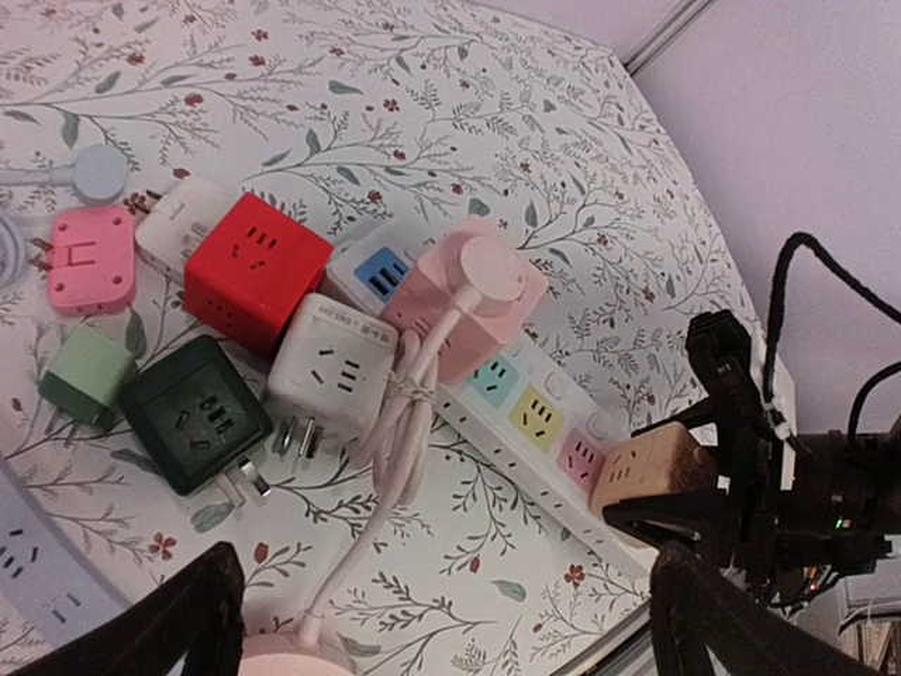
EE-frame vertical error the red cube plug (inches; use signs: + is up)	1
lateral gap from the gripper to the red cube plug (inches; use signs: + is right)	-4
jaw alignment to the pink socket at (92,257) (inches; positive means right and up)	-8, 1
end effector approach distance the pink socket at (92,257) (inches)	6
